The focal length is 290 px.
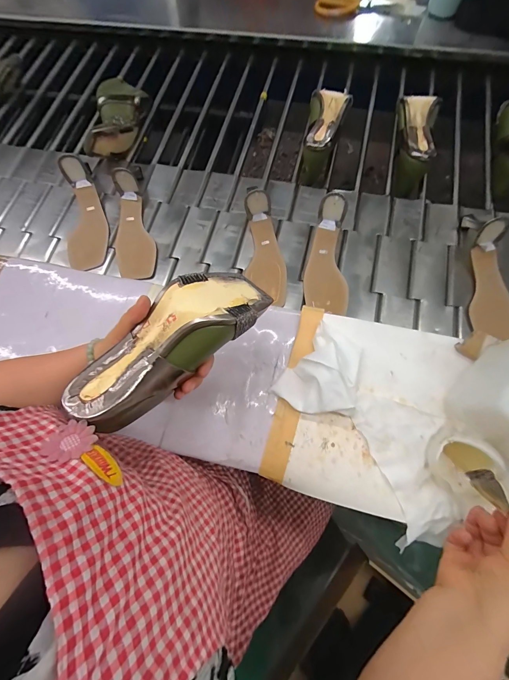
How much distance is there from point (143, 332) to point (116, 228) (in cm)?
41.6

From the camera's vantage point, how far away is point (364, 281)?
52.5cm

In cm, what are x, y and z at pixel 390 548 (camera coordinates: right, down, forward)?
(42.5, 65.2, 87.9)

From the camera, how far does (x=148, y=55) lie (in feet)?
2.77

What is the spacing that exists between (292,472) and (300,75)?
3.131 feet

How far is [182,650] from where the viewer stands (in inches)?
7.39

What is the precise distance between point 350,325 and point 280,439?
7.62 inches

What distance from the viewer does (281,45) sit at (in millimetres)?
736

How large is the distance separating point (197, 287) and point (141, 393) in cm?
12.3

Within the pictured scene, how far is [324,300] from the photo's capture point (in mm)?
503

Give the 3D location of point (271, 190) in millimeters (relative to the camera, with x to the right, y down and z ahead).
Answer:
(37, -317, 616)

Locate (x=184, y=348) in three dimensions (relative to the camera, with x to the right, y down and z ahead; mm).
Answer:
(-71, 9, 293)

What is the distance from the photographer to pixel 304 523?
49.6 centimetres

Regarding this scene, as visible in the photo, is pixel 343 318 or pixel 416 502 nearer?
pixel 416 502

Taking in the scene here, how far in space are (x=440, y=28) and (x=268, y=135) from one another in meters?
0.47

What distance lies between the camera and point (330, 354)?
0.38 meters

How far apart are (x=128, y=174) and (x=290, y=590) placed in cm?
99.7

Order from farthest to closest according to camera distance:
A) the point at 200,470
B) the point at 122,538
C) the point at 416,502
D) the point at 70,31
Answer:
1. the point at 70,31
2. the point at 200,470
3. the point at 416,502
4. the point at 122,538

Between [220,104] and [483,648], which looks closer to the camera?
[483,648]

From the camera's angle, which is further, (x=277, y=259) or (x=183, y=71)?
(x=183, y=71)

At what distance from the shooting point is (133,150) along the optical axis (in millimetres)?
680

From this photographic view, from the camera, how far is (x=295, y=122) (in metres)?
0.87

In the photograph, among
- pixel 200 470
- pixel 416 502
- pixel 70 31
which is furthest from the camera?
pixel 70 31
